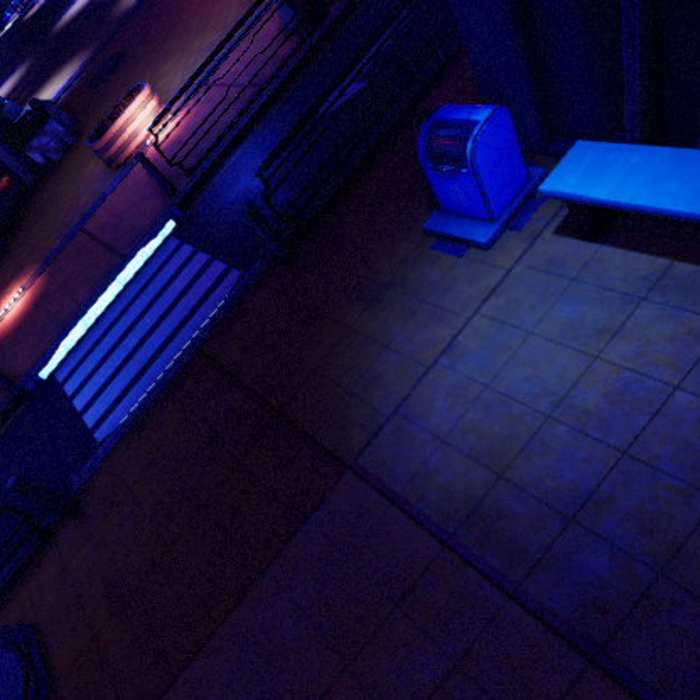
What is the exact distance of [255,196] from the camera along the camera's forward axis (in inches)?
419

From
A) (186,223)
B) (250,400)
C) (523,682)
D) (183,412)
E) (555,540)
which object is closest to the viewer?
(523,682)

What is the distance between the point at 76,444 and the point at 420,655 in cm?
717

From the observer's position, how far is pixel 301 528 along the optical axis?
18.2 ft

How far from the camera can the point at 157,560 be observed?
6.26 metres

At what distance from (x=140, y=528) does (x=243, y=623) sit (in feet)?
7.57

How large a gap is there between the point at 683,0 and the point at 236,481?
19.9 ft

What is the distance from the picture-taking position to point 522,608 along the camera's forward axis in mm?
4181

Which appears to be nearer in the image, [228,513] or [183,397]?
[228,513]

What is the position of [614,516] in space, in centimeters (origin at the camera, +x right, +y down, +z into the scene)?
(207, 134, 429)

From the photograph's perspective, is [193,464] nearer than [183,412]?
Yes

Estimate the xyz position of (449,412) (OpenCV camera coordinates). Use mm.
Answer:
(995, 670, 5566)

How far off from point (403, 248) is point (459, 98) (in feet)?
9.30

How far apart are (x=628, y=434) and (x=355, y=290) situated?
3.82 metres

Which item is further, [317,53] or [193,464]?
[317,53]

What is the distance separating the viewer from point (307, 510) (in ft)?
18.6

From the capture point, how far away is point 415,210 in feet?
25.3

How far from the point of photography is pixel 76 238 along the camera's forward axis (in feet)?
45.4

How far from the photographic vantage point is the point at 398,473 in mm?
5415

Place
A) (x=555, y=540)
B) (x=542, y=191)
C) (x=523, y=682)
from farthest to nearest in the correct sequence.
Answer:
(x=542, y=191) > (x=555, y=540) > (x=523, y=682)

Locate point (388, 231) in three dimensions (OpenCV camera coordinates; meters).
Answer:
(0.49, -1.55, 7.72)

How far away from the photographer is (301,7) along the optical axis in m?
12.7

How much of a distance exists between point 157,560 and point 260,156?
27.4 ft
